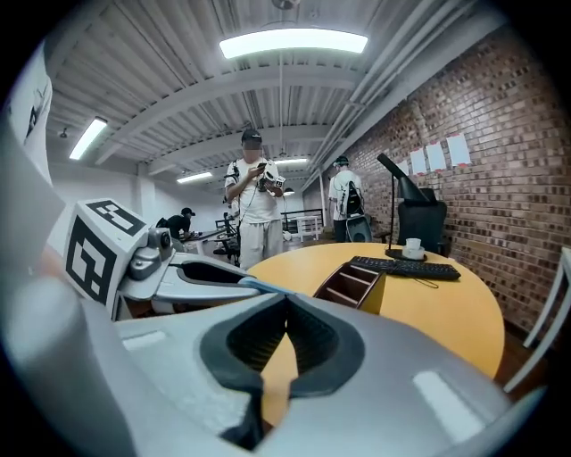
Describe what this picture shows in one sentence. A wide-angle view past a grey gripper shows a round yellow table with a few items on it, in a room with a brick wall, a white beamed ceiling and several people in the background.
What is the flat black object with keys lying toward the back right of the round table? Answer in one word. Keyboard
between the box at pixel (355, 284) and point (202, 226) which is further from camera point (202, 226)
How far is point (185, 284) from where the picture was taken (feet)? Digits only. 0.3
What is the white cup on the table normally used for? It is normally used for holding a drink.
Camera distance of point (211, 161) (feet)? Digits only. 12.6
